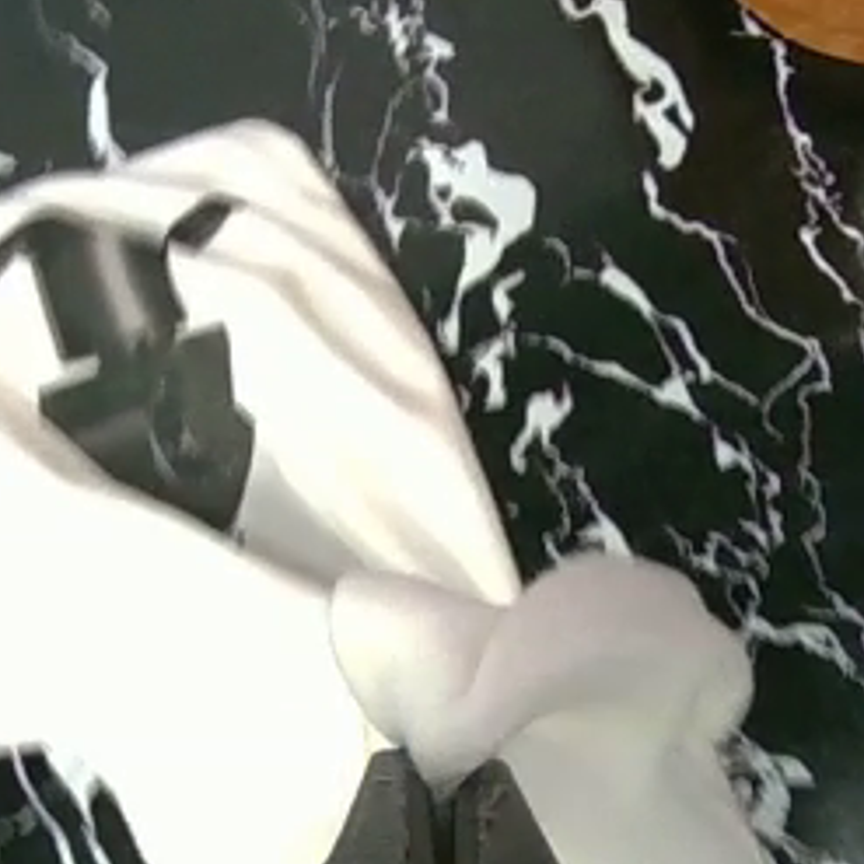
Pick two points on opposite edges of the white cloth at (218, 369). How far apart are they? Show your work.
Real size ~ 17.9 cm
Edge pixels: (97, 776), (288, 139)
Apparent size = sqrt((288 - 97)**2 + (776 - 139)**2) = 665 px
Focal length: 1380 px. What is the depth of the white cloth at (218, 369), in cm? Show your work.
Depth = focal length * real size / apparent size = 1380 * 17.9 / 665 = 37.1 cm
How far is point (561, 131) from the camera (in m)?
0.363
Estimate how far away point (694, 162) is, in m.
0.354
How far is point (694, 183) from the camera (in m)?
0.354
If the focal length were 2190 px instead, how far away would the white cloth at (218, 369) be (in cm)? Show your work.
Depth = focal length * real size / apparent size = 2190 * 17.9 / 665 = 58.9 cm
